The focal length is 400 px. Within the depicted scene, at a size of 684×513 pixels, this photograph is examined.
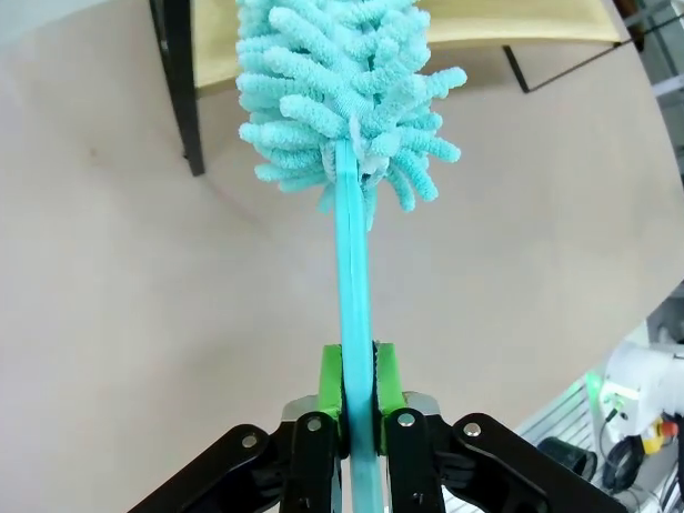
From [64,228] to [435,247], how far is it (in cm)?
35.2

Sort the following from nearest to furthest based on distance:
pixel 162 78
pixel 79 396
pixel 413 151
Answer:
1. pixel 413 151
2. pixel 79 396
3. pixel 162 78

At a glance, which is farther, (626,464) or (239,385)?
(626,464)

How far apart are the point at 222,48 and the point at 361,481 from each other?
20.6 cm

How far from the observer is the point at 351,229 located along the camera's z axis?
0.128 m

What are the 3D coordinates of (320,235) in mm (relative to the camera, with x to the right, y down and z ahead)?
(-19, -19, 363)

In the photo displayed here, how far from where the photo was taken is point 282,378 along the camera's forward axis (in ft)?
1.133

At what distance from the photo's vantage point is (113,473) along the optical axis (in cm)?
29.1

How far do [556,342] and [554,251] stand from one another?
11.3 centimetres

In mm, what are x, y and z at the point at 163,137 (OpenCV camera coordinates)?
(-158, -107, 324)

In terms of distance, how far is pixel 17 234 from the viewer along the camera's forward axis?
0.911 ft

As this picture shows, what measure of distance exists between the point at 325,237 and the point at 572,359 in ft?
1.177

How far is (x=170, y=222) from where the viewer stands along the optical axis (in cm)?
32.4

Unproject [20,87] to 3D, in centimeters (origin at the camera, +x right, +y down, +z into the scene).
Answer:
(-31.5, -16.8, 27.8)

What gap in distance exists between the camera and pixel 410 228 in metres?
0.390

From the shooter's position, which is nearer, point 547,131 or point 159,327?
point 159,327

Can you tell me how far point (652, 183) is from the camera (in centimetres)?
53.9

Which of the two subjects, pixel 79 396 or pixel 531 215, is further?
pixel 531 215

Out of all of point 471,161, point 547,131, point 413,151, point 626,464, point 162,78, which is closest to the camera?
point 413,151

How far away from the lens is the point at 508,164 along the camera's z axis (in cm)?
43.3

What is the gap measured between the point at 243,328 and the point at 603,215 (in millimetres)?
492

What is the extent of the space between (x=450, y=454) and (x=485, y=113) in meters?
0.422

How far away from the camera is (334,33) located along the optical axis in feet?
0.410
